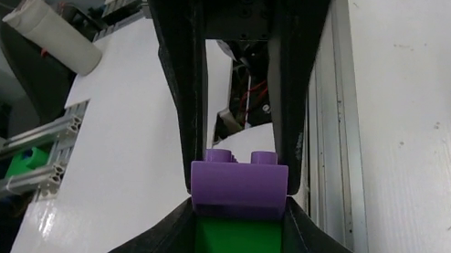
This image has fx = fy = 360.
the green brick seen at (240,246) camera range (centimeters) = 12.6
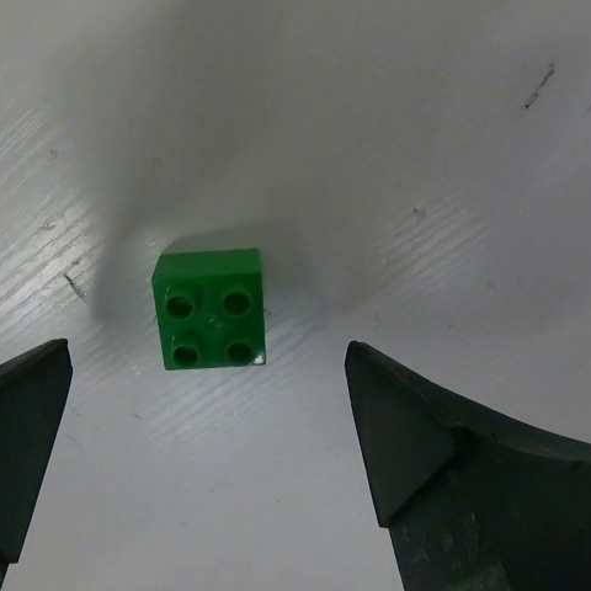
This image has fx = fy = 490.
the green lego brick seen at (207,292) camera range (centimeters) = 13.6
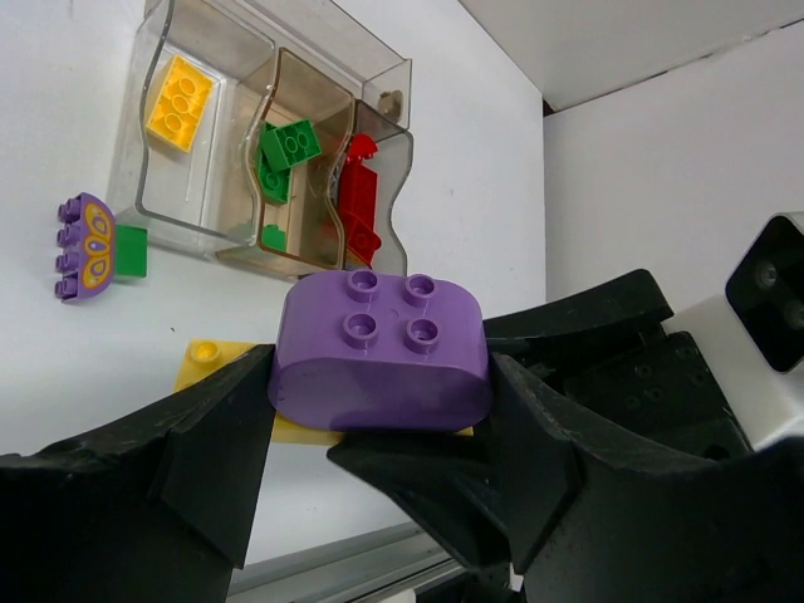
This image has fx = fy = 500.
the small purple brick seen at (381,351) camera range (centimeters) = 12.5
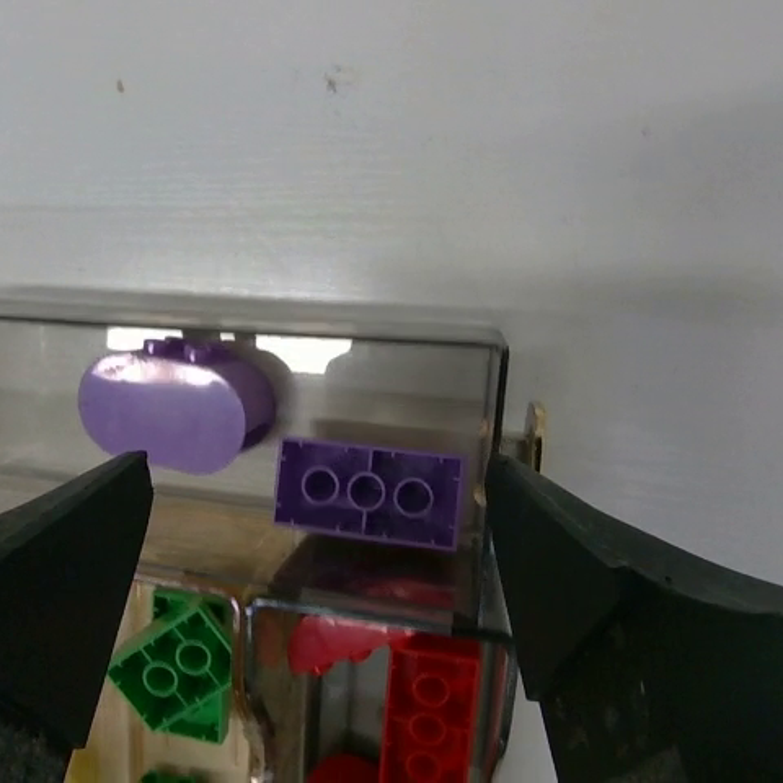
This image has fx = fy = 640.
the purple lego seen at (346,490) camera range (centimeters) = 21.5
